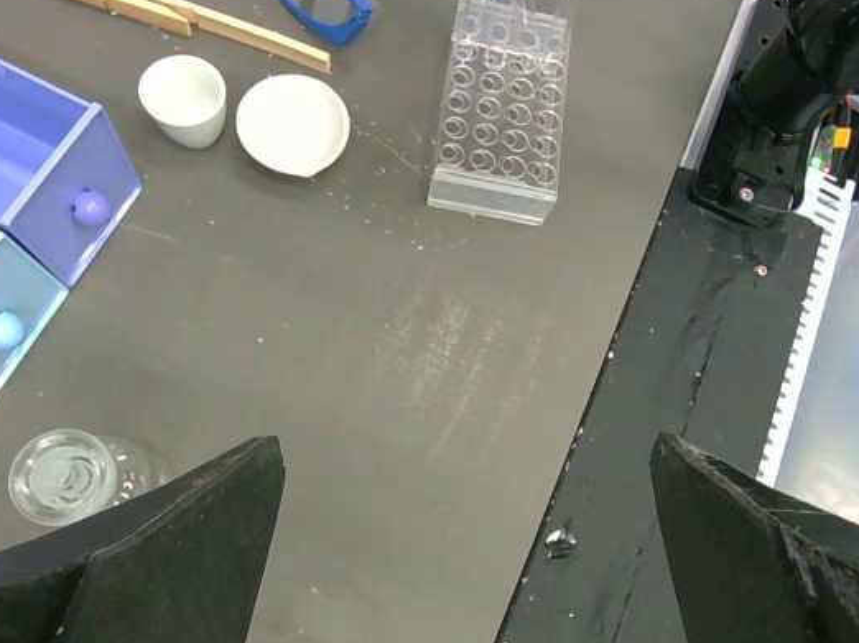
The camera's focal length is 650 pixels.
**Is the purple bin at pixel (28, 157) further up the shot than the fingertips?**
Yes.

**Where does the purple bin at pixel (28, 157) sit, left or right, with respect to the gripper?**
My answer: left.

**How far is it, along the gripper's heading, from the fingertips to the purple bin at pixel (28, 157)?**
I'd say 24.7 cm.

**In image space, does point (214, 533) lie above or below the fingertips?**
In the camera image, point (214, 533) is below the fingertips.

